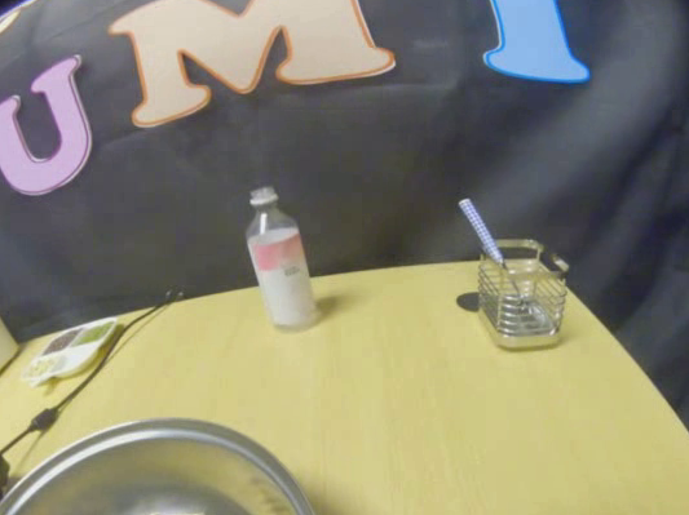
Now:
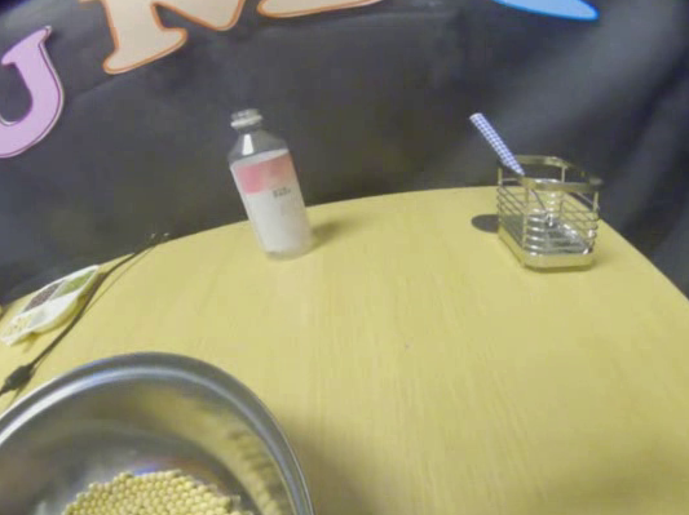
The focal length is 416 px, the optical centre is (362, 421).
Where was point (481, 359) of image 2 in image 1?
[455, 430]
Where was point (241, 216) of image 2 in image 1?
[253, 285]
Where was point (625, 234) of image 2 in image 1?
[595, 307]
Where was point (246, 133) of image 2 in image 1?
[262, 212]
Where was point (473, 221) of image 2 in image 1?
[458, 299]
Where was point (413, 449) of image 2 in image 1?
[396, 504]
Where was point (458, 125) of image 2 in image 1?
[449, 205]
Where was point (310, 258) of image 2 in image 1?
[314, 332]
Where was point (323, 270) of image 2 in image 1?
[325, 344]
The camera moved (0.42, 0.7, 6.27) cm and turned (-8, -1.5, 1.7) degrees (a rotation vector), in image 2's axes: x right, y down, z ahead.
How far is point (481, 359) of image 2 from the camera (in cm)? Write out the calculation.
In image 1: (455, 430)
Lens distortion: too large to triangulate
Estimated depth ≈ 27.9 cm
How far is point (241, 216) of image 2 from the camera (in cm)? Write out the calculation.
In image 1: (253, 285)
Lens distortion: too large to triangulate
Estimated depth ≈ 54.3 cm
